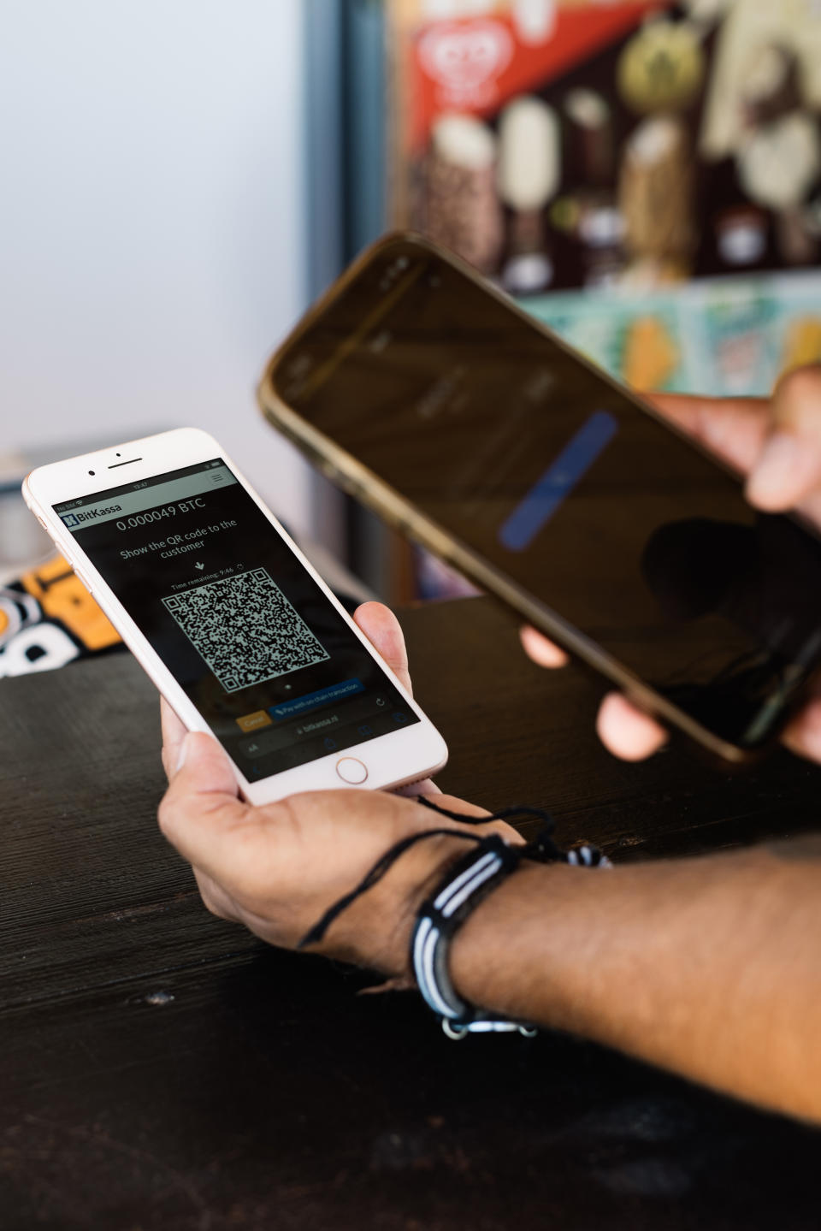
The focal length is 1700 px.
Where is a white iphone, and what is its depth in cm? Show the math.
Pixel: (230, 619)
Endpoints: (79, 457), (392, 785)
Span in pixels = sqrt((392 - 79)^2 + (785 - 457)^2) = 453 px
Physical span: about 14.3 cm
Distance from the camera = focal length * physical span / span in pixels = 1700 * 14.3 / 453 = 53.7 cm
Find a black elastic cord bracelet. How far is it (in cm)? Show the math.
Pixel: (459, 906)
Endpoints: (415, 975), (528, 807)
Span in pixels = sqrt((528 - 415)^2 + (975 - 807)^2) = 202 px
Physical span: about 5.3 cm
Distance from the camera = focal length * physical span / span in pixels = 1700 * 5.3 / 202 = 44.6 cm
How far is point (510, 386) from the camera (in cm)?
51.8
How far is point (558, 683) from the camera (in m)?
0.64
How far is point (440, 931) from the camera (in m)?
0.45
